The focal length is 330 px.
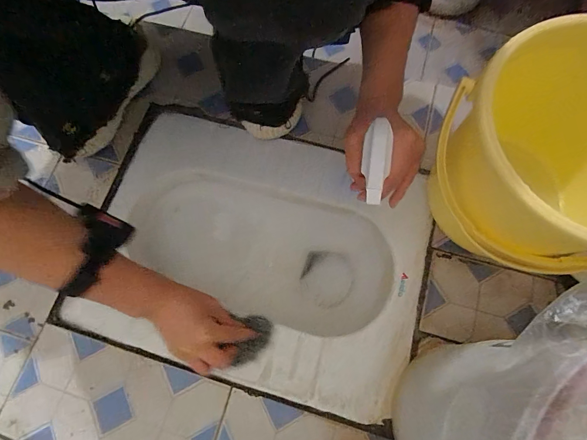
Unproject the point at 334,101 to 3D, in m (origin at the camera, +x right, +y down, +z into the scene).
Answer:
(0.072, -0.209, 0.575)

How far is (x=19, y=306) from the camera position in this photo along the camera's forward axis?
1.605ft

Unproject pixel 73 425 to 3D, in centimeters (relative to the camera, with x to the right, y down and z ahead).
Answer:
(-30.0, 28.0, 44.4)

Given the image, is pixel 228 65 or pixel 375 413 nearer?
pixel 375 413

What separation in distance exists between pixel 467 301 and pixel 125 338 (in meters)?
0.51

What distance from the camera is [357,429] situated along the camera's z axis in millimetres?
440

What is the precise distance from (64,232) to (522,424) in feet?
1.35

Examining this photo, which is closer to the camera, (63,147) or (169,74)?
(63,147)

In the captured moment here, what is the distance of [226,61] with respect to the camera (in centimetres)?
52.7

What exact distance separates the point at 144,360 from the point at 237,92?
43.4 cm

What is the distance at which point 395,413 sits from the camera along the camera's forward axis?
44.4 centimetres

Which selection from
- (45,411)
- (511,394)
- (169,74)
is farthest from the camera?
(169,74)

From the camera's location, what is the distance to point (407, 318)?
480 mm

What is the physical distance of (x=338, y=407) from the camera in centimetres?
45.0

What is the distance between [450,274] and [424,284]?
0.142 feet

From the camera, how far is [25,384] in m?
0.46

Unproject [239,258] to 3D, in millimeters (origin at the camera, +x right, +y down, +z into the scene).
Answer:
(-98, 70, 592)

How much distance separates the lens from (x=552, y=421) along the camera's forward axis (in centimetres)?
17.3

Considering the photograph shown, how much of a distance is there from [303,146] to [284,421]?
42.0cm

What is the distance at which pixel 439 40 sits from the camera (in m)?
0.77

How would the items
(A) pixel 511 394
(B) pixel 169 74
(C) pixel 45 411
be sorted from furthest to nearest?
(B) pixel 169 74 → (C) pixel 45 411 → (A) pixel 511 394

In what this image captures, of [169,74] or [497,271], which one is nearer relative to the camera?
[497,271]

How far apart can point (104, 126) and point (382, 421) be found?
1.965 feet
